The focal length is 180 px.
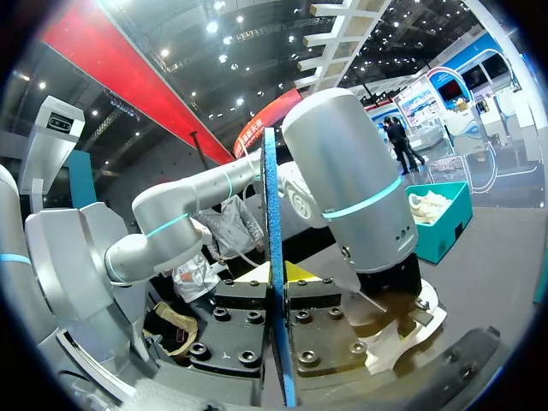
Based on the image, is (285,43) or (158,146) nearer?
(285,43)

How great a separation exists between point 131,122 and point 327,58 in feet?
22.731

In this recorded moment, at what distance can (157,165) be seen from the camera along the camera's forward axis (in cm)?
561.8

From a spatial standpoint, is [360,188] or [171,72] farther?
[171,72]

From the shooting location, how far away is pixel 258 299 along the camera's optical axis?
0.237ft

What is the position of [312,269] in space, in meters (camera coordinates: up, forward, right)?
(-0.358, 0.838, 0.173)

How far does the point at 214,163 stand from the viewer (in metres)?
6.588

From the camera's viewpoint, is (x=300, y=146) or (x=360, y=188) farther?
(x=300, y=146)

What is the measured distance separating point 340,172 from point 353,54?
760.3 cm

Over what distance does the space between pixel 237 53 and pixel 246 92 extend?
162.0 cm

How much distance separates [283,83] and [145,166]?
5.988m

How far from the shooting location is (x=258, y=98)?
5.950 m

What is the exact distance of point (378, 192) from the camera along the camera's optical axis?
0.142 m

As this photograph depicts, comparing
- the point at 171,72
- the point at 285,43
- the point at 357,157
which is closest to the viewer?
the point at 357,157

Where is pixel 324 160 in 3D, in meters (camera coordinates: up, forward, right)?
(0.033, 0.159, 0.042)

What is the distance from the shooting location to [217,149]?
649.5 centimetres

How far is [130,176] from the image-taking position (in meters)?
5.195

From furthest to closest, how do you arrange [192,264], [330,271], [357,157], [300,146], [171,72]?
1. [171,72]
2. [192,264]
3. [330,271]
4. [300,146]
5. [357,157]

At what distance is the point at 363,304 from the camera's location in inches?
6.90

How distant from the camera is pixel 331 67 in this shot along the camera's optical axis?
536.4 cm

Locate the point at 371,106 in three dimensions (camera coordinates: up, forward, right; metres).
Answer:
(3.972, 6.519, 4.099)

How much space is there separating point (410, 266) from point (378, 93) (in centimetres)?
865.4

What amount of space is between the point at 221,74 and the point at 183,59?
52.48 inches
